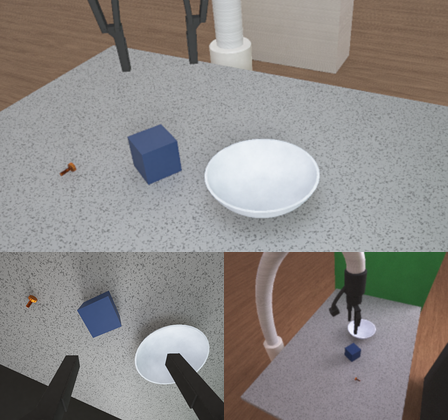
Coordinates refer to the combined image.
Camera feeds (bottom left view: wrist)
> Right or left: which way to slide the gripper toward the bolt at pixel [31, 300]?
The bolt at pixel [31, 300]? left.
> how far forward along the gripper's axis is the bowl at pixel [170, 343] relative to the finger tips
15.5 cm from the fingertips.
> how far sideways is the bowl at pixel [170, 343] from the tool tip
Looks like 12.2 cm right.
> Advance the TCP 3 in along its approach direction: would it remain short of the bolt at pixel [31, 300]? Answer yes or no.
yes
